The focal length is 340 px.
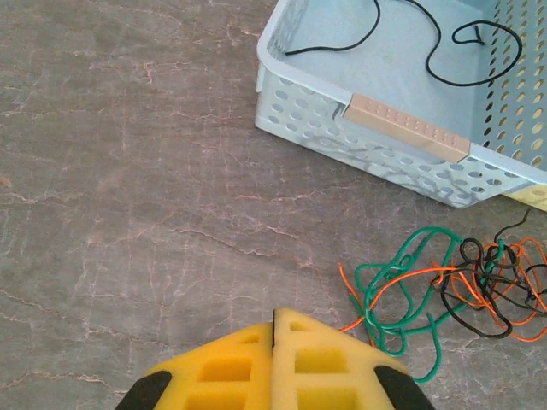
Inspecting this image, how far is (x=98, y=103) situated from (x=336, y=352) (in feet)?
0.88

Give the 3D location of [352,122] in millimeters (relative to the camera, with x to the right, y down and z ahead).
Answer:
(54, -54, 219)

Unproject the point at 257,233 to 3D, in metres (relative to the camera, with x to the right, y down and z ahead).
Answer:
(-0.009, 0.021, 0.249)

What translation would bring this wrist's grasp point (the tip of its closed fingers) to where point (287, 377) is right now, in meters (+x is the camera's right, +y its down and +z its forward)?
(0.002, -0.003, -0.032)

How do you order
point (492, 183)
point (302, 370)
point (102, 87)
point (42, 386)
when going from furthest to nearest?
point (102, 87), point (492, 183), point (42, 386), point (302, 370)

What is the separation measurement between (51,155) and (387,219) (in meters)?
0.26

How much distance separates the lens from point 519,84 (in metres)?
0.28

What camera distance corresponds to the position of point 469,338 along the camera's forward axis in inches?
9.80

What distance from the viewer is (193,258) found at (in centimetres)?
23.5

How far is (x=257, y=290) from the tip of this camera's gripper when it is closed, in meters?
0.14

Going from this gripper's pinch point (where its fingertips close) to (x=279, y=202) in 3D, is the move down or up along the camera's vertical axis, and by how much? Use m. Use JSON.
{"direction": "up", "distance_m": 0.037}

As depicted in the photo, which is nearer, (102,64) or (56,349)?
(56,349)

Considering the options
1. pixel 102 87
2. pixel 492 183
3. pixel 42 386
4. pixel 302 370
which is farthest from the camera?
pixel 102 87

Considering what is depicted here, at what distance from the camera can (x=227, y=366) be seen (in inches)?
2.83

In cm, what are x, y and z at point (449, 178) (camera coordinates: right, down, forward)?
(13.4, -2.0, 24.7)

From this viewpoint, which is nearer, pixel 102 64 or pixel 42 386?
pixel 42 386

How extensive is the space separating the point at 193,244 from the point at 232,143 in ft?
0.29

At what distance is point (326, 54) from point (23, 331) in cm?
32.3

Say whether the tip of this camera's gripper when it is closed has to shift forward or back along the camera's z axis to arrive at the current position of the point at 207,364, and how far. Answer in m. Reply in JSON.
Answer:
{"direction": "back", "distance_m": 0.023}

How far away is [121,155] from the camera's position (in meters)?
0.25

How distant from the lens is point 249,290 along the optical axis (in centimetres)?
23.3

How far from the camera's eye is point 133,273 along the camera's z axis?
22.4 centimetres

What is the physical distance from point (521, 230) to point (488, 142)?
0.272 ft

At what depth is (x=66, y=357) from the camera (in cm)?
20.1

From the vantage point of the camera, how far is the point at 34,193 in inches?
9.11

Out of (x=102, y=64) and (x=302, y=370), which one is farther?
(x=102, y=64)

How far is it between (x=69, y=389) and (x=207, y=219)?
0.432ft
